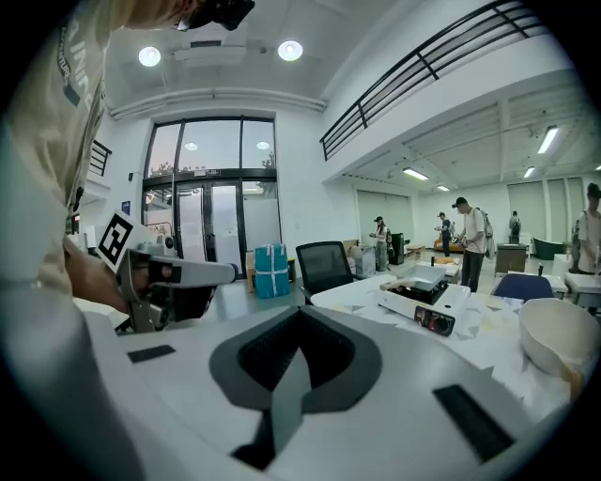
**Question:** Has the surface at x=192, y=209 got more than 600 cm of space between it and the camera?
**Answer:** No

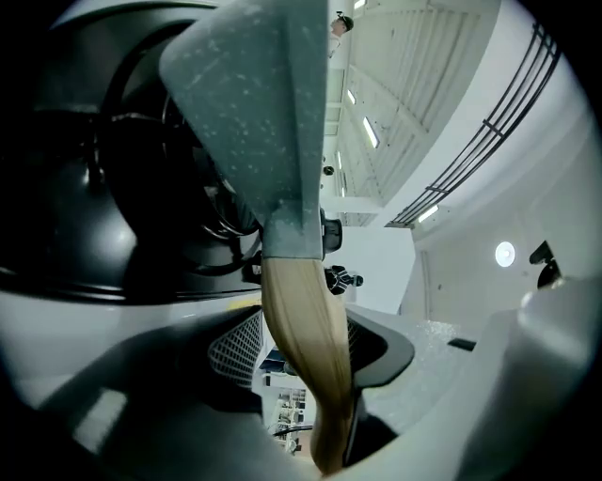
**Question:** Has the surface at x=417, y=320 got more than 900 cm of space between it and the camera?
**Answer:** No

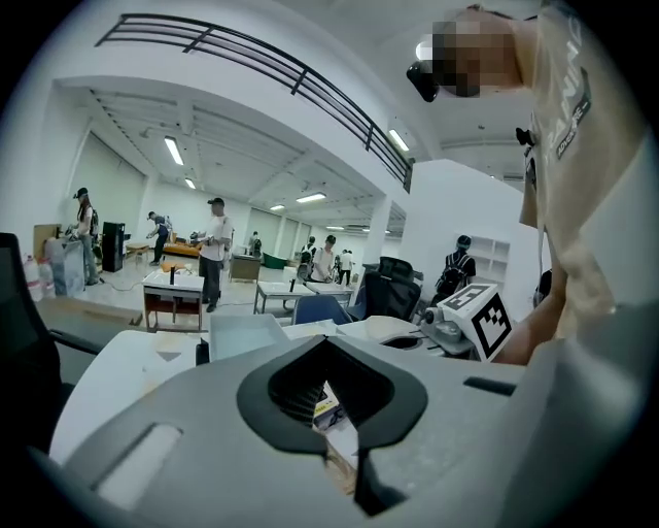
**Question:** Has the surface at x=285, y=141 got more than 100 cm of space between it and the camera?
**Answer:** Yes

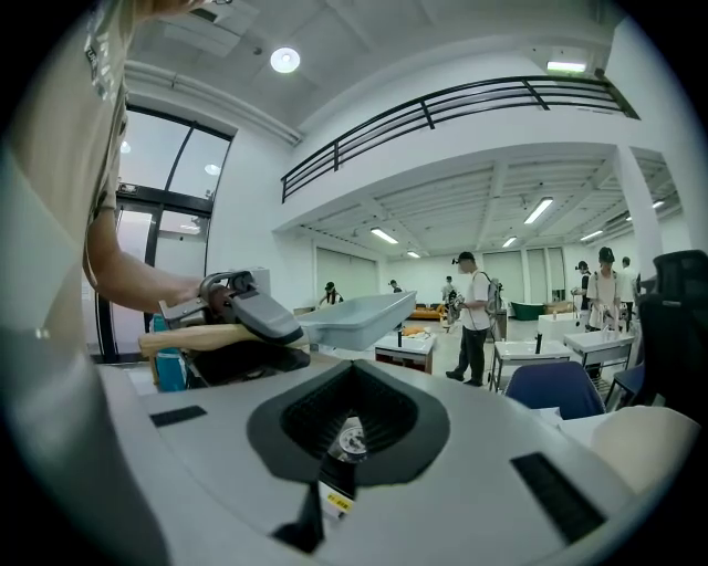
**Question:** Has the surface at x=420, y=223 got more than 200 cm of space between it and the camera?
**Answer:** Yes

